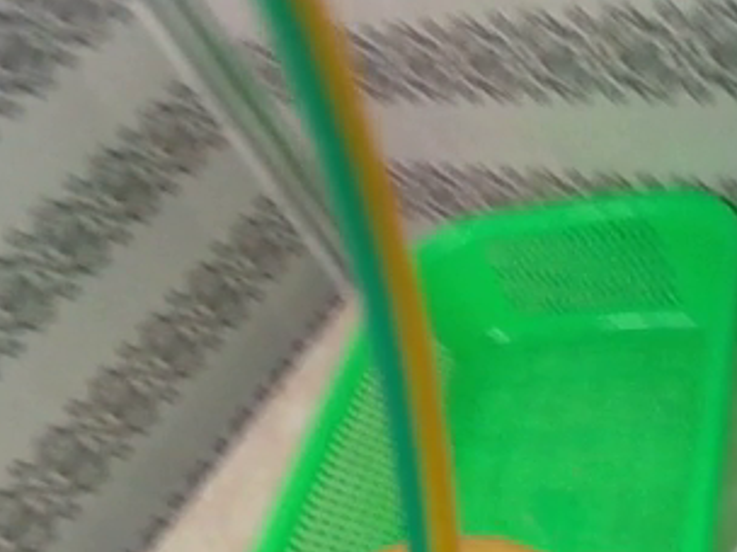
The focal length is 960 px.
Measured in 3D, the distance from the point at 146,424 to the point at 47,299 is 14.3 cm.
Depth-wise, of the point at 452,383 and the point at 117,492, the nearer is the point at 452,383.
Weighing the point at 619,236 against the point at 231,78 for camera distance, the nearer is the point at 619,236.
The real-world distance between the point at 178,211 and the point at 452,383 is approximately 28.5 cm.
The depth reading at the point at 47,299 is 76.1 cm.
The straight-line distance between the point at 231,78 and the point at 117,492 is 35.8 cm.
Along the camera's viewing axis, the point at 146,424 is 83.2 cm out.
